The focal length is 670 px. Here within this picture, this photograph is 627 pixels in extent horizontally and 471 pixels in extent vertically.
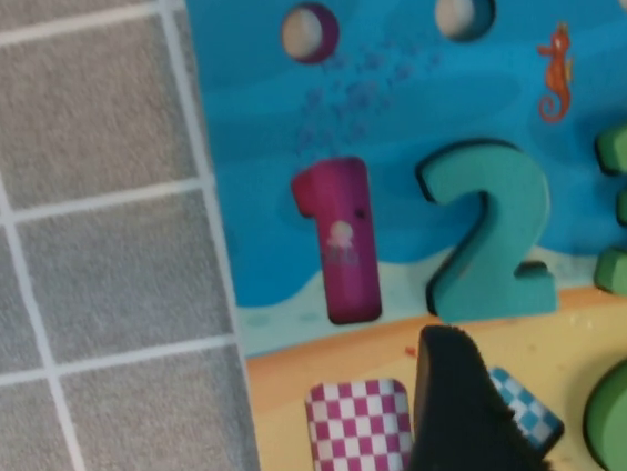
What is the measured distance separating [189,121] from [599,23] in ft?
0.302

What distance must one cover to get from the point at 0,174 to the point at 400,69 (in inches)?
3.78

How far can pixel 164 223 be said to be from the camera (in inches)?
6.37

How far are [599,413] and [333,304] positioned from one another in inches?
2.68

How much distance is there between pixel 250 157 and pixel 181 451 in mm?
80

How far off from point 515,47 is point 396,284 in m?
0.058

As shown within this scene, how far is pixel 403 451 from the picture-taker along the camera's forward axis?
0.563ft

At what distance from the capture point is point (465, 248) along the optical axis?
15.3 cm

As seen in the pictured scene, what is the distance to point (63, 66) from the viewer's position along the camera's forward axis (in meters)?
0.155

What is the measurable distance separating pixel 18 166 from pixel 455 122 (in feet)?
0.333

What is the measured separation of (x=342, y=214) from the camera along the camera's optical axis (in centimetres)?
15.5

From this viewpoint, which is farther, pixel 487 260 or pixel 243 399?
pixel 243 399

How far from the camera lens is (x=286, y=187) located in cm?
15.2

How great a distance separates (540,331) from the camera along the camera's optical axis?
0.527ft

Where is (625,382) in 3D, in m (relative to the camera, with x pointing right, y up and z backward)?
(0.072, -0.034, -0.158)

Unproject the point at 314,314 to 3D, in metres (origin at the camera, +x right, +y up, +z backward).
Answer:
(0.000, -0.019, -0.160)

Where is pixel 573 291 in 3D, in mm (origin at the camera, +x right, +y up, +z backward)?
(60, -13, -158)

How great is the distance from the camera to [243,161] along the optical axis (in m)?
0.151

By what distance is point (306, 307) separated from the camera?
159mm

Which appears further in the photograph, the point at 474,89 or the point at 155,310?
the point at 155,310
